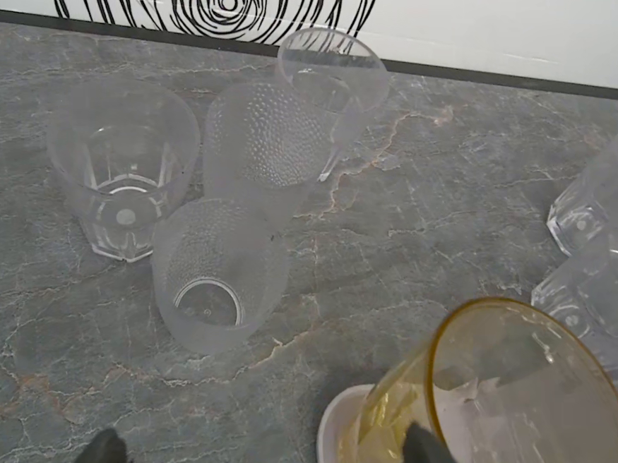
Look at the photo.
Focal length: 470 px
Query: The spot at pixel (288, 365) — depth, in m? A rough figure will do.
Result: 0.32
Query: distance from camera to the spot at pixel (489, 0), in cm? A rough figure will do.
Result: 50
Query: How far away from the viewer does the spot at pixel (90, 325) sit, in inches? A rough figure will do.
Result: 12
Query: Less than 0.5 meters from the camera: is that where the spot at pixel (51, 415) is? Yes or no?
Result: yes
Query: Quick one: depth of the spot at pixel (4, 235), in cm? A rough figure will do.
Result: 30
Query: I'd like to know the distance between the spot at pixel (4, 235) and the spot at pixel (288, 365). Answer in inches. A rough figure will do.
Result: 8
